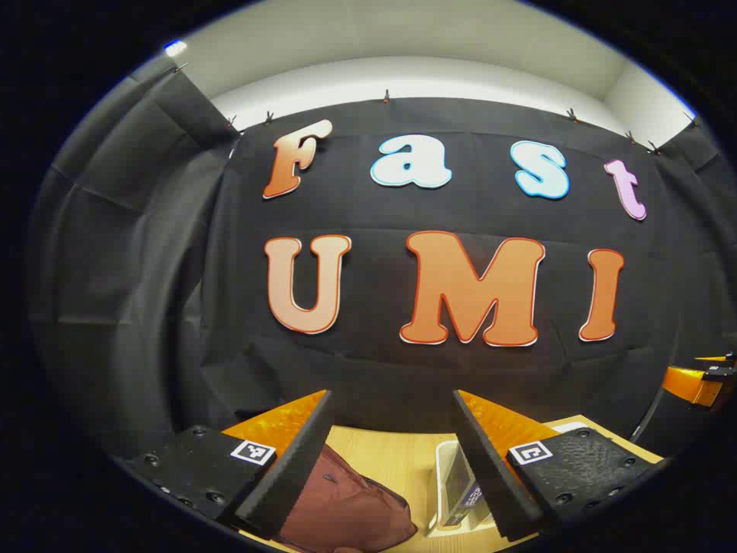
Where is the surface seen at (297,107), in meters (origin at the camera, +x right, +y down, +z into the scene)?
(-0.400, -1.006, 0.967)

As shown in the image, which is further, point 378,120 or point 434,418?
point 378,120

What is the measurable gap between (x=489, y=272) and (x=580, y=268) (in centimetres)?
32.4

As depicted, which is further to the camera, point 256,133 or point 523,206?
point 256,133

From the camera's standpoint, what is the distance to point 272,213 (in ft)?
2.61

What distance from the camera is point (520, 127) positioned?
0.64 meters

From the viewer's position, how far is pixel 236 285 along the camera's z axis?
792mm

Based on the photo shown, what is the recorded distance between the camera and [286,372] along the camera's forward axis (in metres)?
0.70

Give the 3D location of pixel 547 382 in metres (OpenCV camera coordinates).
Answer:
(0.560, 0.382, 0.555)

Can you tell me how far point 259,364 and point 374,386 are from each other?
15.29 inches

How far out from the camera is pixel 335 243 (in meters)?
0.69

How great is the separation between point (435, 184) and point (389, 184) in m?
0.14

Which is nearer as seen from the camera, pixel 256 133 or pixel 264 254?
pixel 264 254

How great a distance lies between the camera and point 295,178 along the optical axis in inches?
32.34

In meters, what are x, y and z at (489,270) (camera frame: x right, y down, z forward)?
(0.317, -0.018, 0.589)

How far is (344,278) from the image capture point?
2.237 feet

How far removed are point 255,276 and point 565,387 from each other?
1.15m

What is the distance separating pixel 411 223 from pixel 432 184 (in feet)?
0.54

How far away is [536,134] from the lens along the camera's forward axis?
63.2 cm

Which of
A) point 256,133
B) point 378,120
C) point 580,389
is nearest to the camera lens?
point 580,389

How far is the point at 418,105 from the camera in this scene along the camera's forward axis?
0.73 meters

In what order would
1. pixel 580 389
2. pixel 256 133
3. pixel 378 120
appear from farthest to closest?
pixel 256 133
pixel 378 120
pixel 580 389

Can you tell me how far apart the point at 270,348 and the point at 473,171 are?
897 mm
